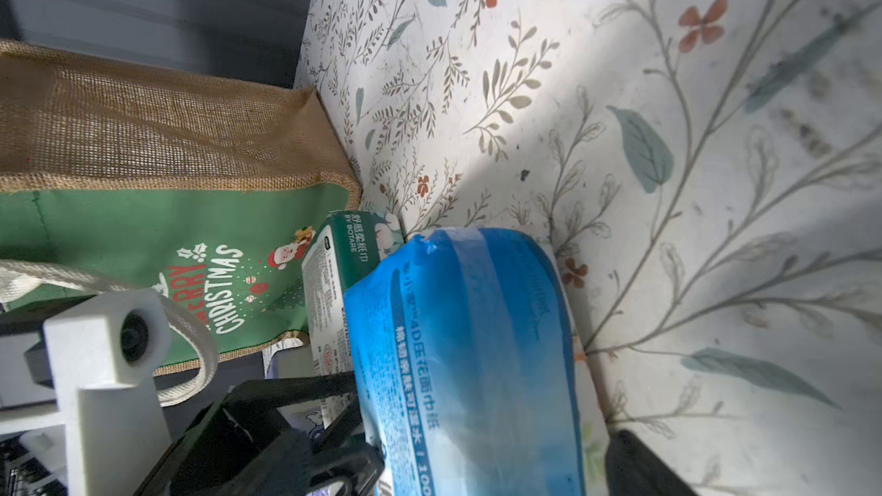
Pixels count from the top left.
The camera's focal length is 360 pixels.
Input: Euclidean distance to the gripper's fingertips: which is larger, that of the bright blue tissue pack at [464, 348] or that of the green canvas bag at [106, 211]? Name the object.
Output: the green canvas bag
Input: The green-and-white pack at [342, 264] is fixed. To meet it, should the bright blue tissue pack at [464, 348] go farther from the camera or closer to the camera? Reply with one of those two words.
Output: farther
Input: The green-and-white pack at [342, 264] stays where it is. Does the green canvas bag at [106, 211] need to be moved left or right to reach it?
Output: right
Input: In the image, going from the green-and-white pack at [342, 264] to the bright blue tissue pack at [464, 348], is the direction up or down?
Output: down
